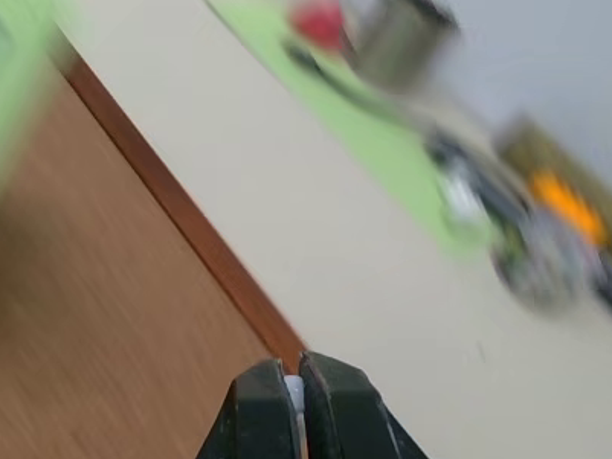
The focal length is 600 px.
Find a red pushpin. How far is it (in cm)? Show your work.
Location: (313, 17)
Endpoints: (288, 19), (341, 25)
Span in pixels = √((341 − 288)² + (25 − 19)²) = 53 px
True span ≈ 4.7 cm
Distance = focal length × true span / span in pixels = 600 × 4.7 / 53 = 53.2 cm
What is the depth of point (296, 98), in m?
0.46
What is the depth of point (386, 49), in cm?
51.1
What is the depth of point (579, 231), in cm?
41.9
